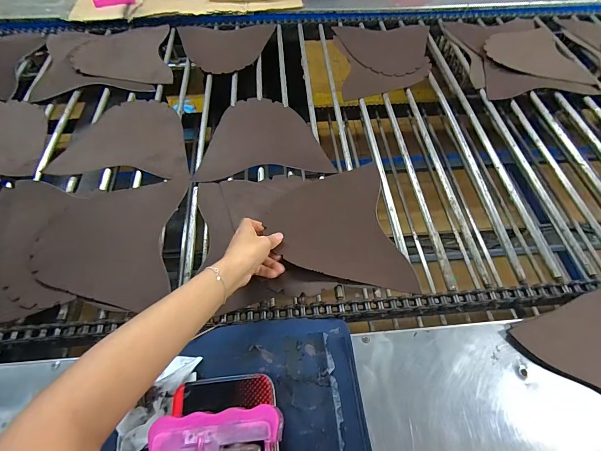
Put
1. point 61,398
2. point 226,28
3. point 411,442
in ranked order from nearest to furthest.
point 61,398 → point 411,442 → point 226,28

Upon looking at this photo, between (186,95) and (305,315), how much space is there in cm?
56.5

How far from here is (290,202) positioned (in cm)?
57.7

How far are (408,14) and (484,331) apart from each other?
892 mm

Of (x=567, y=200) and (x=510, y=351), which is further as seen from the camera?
(x=567, y=200)

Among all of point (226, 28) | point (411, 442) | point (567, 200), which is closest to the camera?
point (411, 442)

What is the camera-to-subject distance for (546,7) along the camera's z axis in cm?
95.2

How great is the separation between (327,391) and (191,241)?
1.006 feet

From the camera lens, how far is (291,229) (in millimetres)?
546

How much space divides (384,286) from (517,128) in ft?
1.564

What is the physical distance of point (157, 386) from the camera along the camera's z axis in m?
0.360

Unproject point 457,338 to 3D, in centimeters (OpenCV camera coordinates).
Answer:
(21.2, 15.3, 44.8)

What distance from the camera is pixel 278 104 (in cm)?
72.1

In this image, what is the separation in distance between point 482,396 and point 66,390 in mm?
438

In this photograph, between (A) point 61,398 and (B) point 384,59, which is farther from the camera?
(B) point 384,59

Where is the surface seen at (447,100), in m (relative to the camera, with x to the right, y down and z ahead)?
(0.327, -0.278, 0.735)

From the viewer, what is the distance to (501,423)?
0.392 meters

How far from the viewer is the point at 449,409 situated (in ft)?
1.307

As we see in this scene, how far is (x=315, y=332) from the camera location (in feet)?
1.462

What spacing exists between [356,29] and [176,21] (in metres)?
0.485

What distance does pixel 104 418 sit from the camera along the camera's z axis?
253 millimetres

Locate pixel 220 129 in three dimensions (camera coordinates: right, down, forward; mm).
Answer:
(-163, -195, 676)

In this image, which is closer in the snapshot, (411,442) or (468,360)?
(411,442)
